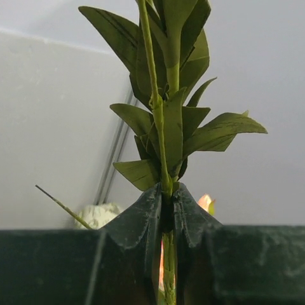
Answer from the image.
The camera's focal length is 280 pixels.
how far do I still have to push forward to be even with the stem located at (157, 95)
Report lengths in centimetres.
1.2
